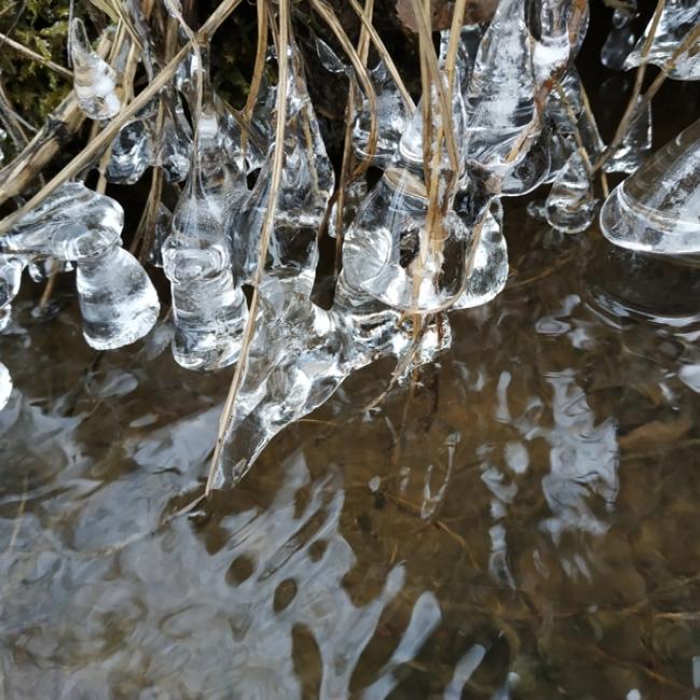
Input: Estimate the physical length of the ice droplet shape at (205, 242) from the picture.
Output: 115 mm
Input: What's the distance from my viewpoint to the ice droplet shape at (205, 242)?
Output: 446 mm
